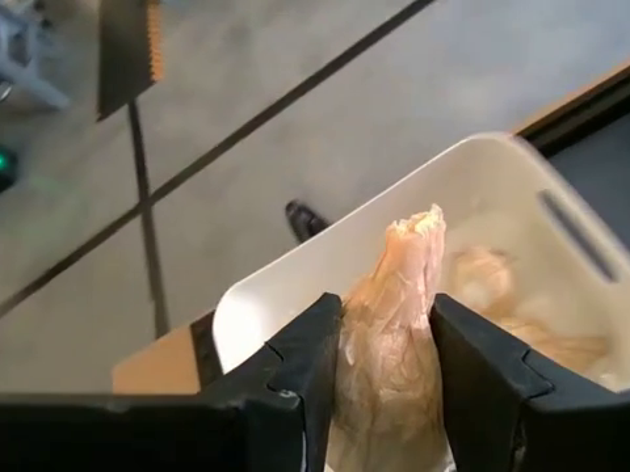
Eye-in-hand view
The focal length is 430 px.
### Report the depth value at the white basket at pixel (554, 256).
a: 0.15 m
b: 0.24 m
b

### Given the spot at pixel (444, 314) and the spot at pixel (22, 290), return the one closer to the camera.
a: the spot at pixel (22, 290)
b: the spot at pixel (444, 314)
b

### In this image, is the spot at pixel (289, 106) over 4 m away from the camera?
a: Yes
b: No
b

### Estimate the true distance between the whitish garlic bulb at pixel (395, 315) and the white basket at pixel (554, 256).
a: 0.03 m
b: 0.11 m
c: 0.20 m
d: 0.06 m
c

